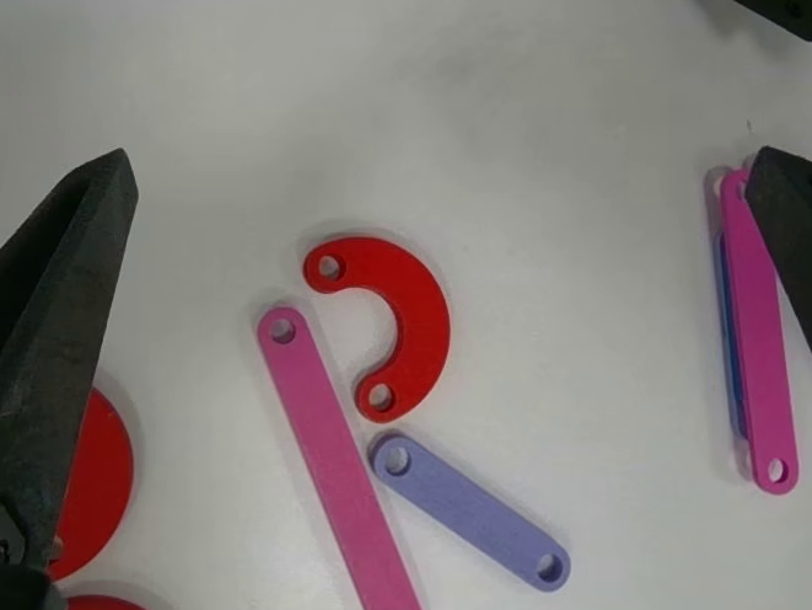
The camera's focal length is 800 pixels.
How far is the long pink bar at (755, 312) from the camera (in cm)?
32.2
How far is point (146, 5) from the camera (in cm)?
29.4
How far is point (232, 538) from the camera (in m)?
0.275
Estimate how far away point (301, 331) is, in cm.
28.5
